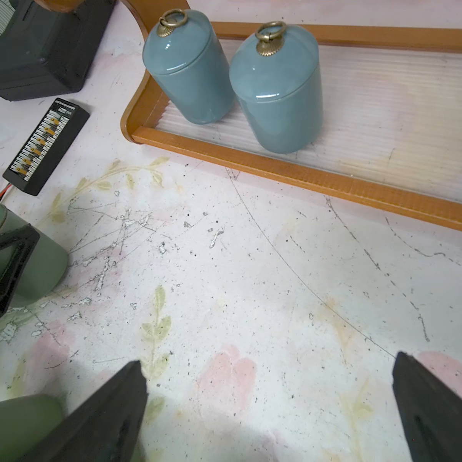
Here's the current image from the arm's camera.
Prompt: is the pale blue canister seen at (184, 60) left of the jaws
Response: yes

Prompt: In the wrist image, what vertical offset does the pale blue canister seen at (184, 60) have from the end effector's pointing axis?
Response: 10.9 cm up

